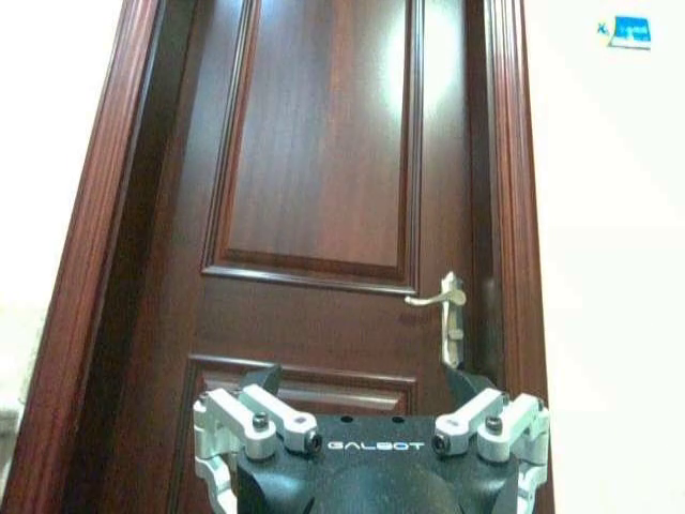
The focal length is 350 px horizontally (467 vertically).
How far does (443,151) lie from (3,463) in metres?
0.89

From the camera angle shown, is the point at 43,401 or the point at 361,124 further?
the point at 361,124

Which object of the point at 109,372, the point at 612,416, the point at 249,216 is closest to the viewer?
the point at 612,416

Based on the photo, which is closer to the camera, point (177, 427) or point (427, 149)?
point (177, 427)

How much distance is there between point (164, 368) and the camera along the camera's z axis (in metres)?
0.67

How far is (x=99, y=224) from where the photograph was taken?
2.043 ft

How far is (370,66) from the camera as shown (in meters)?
0.83

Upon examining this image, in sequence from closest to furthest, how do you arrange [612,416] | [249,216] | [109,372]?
1. [612,416]
2. [109,372]
3. [249,216]

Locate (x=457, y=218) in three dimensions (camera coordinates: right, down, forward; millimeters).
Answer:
(235, -69, 748)

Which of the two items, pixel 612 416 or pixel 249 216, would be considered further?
pixel 249 216

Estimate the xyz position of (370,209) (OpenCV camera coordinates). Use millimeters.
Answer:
(49, -84, 750)

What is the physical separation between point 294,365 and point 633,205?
66.6 cm

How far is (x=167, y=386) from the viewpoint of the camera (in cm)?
66.6

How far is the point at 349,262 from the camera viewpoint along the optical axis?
2.376 ft

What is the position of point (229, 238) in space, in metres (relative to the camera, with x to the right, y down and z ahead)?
(-0.249, -0.037, 0.733)

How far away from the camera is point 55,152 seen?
0.66 meters

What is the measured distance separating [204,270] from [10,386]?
321mm

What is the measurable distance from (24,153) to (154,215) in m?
0.23

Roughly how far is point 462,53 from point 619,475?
0.70 m

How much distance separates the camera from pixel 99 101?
680 millimetres

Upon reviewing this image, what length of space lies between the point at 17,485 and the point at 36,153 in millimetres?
436

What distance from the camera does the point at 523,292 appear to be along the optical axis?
1.994 feet

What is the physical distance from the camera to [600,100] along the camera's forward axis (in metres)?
0.69
